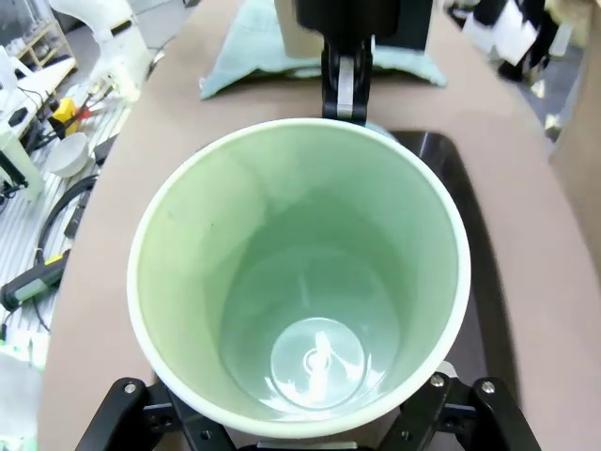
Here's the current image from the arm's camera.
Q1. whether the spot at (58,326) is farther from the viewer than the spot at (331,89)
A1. Yes

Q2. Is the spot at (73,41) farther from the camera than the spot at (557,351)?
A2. Yes

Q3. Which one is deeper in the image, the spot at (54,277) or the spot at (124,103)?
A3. The spot at (124,103)

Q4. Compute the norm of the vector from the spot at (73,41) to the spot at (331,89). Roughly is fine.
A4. 485 centimeters

